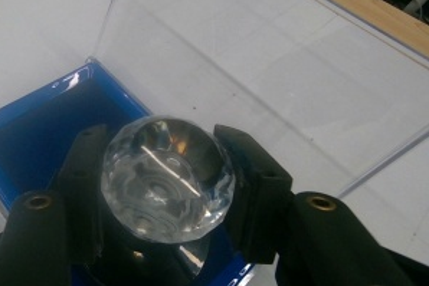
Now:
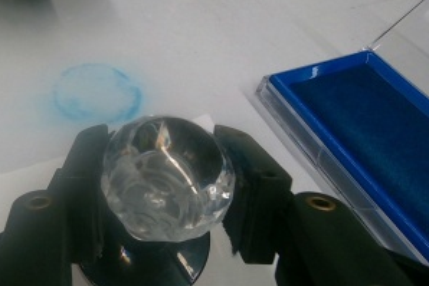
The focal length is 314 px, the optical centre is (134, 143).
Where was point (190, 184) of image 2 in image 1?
moved
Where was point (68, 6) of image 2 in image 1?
out of view
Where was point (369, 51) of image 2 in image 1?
[92, 62]
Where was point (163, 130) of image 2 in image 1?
moved
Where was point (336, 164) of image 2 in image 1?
hidden
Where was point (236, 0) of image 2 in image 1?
out of view
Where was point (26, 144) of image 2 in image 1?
out of view
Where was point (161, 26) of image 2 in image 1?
out of view
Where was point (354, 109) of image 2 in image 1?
[59, 148]
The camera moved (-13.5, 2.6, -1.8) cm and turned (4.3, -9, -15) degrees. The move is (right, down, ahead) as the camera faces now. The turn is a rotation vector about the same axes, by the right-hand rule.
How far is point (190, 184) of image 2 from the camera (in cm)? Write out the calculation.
Match in image 1: it moved, so can't triangulate
Depth ≈ 8.3 cm
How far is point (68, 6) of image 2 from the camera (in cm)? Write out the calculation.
Match in image 1: out of view, so can't triangulate
Depth ≈ 21.7 cm
